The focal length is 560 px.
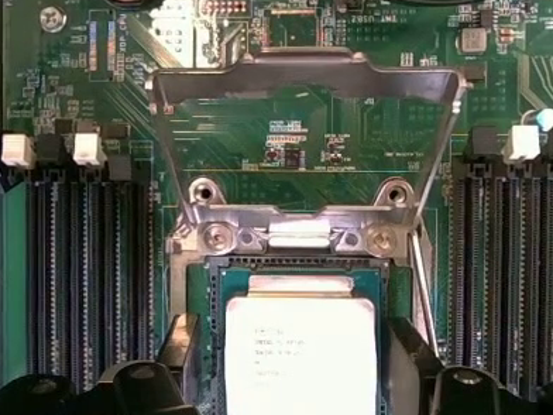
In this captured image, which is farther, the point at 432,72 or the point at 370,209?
the point at 370,209

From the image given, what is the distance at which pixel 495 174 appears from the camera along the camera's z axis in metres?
0.153

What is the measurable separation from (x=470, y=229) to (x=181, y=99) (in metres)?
0.094

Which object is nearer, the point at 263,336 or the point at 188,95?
the point at 188,95

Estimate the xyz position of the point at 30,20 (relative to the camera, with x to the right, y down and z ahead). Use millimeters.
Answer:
(-75, -57, 162)

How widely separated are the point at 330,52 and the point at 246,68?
1.6 cm

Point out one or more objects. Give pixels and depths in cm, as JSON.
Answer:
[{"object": "cpu", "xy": [301, 363], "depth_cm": 15.8}, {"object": "motherboard socket", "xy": [291, 260], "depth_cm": 16.0}]

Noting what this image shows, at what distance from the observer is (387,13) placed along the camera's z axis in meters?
0.160

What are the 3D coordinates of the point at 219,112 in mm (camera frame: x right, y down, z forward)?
(-17, -28, 163)

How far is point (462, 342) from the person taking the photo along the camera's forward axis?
16.3 centimetres

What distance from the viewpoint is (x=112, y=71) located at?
0.163m

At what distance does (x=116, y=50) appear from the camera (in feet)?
0.532

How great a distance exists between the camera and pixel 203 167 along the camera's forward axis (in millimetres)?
164

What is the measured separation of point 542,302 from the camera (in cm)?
16.1

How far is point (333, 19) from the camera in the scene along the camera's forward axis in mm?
160

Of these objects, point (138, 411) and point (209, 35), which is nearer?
point (138, 411)

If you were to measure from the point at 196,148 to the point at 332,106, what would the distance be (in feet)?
0.137
